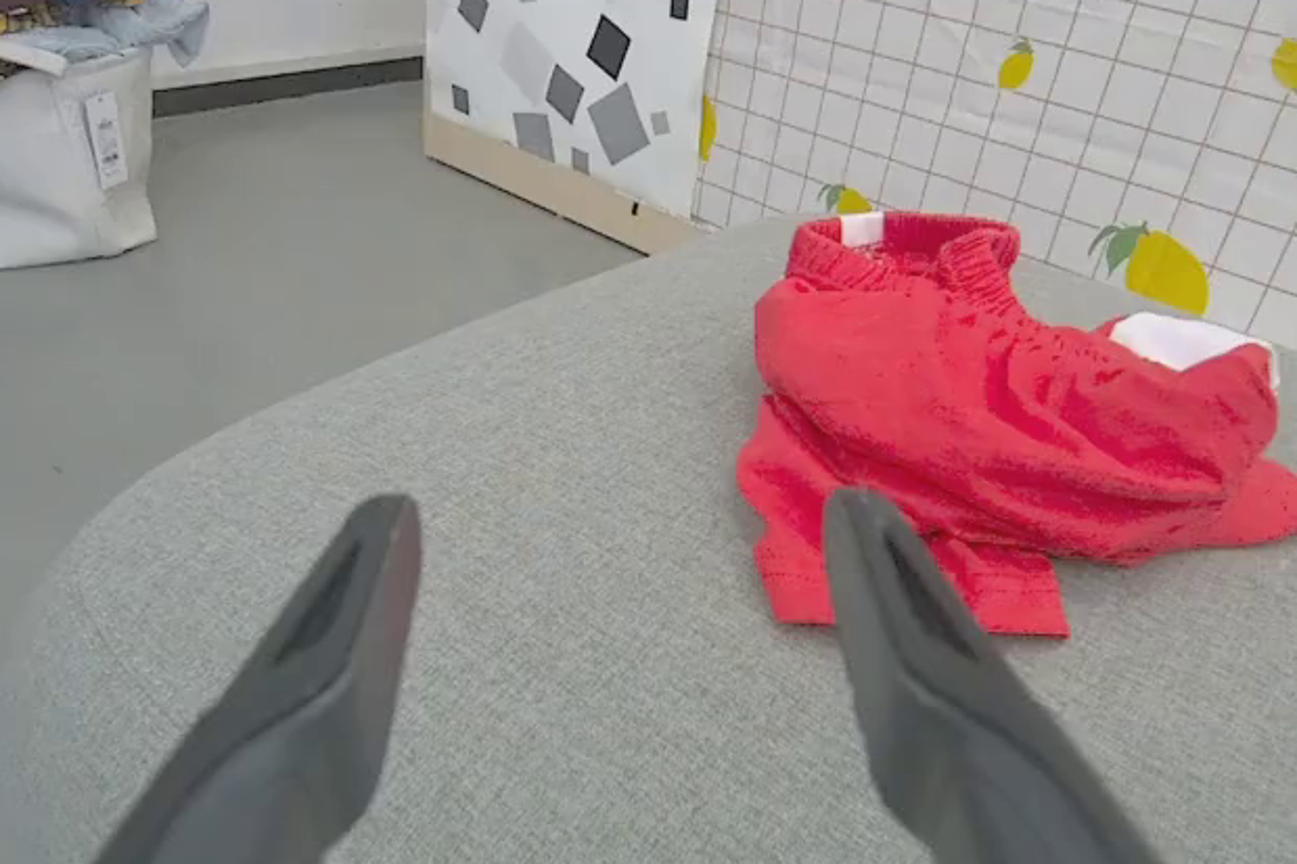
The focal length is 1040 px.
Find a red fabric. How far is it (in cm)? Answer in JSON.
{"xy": [1055, 450], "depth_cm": 28.6}
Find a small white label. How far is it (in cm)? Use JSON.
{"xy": [97, 105], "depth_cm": 113.7}
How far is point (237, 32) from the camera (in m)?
1.645
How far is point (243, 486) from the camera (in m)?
0.353
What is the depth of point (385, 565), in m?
0.100
